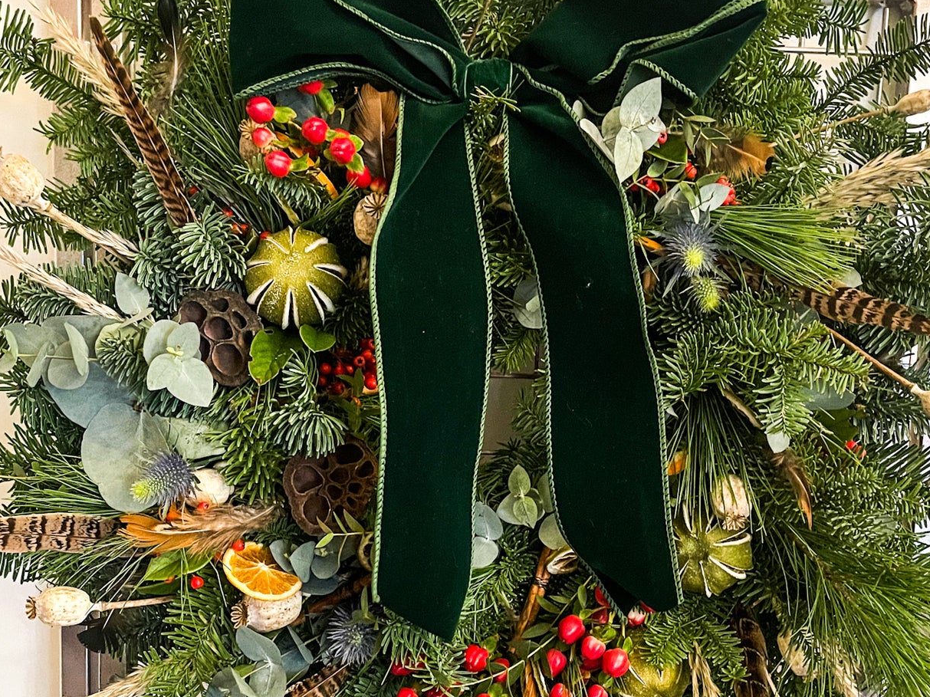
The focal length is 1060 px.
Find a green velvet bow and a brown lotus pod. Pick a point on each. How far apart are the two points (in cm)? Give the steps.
Green velvet bow: pixel (443, 225), depth ~ 52.2 cm
Brown lotus pod: pixel (223, 331), depth ~ 54.2 cm
Difference in the image plane ~ 12.4 cm
Depth difference = 54.2 - 52.2 = 2.0 cm
Distance = sqrt(difference in the image plane**2 + depth difference**2) = sqrt(12.4**2 + 2.0**2) = 12.6 cm
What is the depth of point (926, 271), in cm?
59.5
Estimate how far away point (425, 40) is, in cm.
52.7
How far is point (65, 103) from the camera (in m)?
0.590
